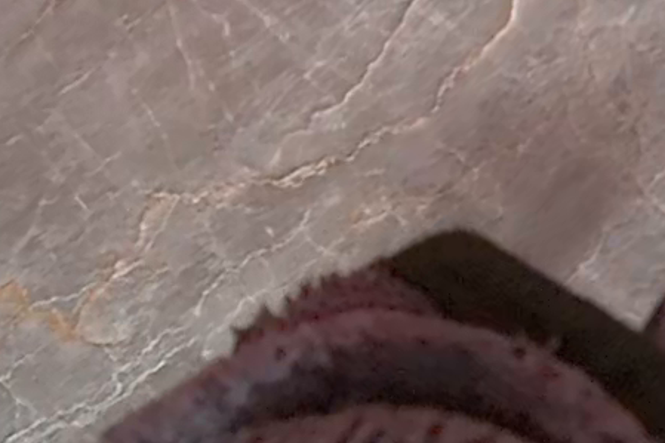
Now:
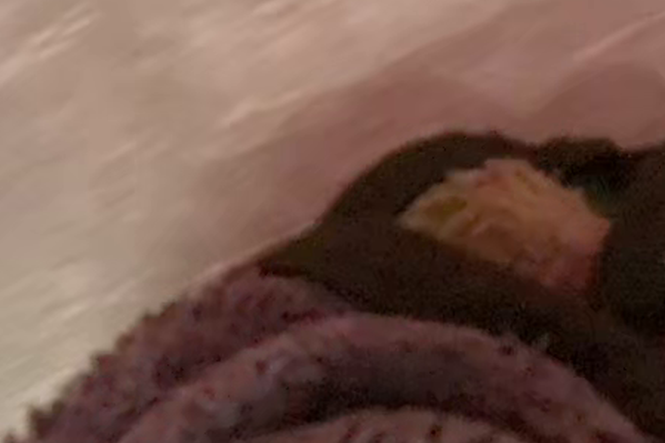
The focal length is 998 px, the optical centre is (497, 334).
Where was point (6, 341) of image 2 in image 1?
out of view
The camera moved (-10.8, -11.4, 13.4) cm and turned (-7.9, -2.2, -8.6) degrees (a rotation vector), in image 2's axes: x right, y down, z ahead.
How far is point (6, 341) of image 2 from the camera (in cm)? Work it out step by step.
Same point in image 1: out of view, so can't triangulate
Depth by eye: about 12.7 cm
